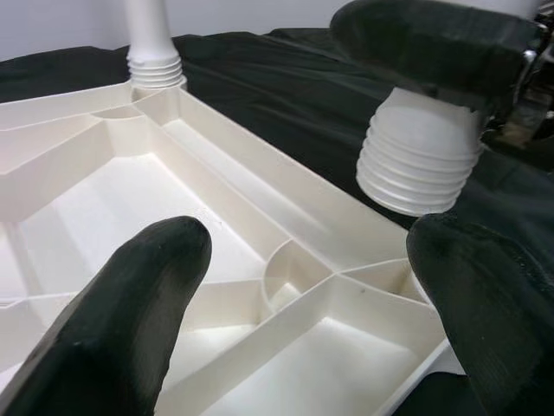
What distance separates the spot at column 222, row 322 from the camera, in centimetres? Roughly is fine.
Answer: Roughly 17 centimetres.
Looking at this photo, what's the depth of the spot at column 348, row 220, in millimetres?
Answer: Roughly 216 millimetres.
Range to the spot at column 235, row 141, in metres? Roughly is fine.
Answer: Roughly 0.28 metres.
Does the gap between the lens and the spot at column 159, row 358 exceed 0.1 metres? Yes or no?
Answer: No.
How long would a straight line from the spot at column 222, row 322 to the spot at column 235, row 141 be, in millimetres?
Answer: Roughly 158 millimetres.
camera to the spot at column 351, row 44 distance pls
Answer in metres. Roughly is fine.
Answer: Roughly 0.12 metres.
